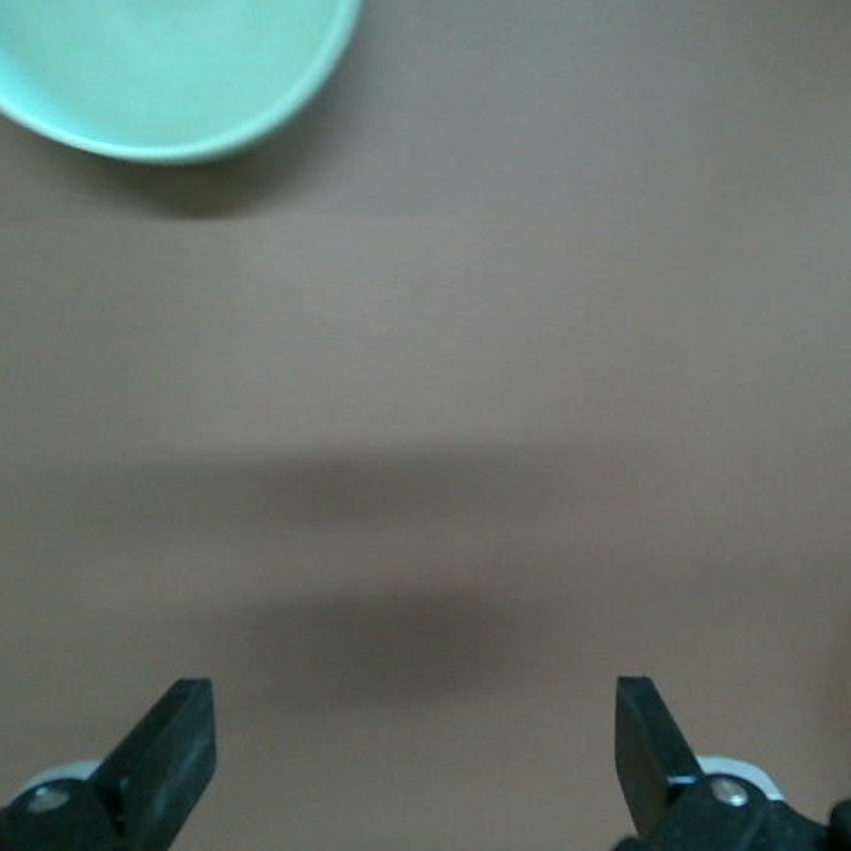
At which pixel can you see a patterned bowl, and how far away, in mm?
patterned bowl not visible
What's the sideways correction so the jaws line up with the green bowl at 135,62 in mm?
left: 108 millimeters
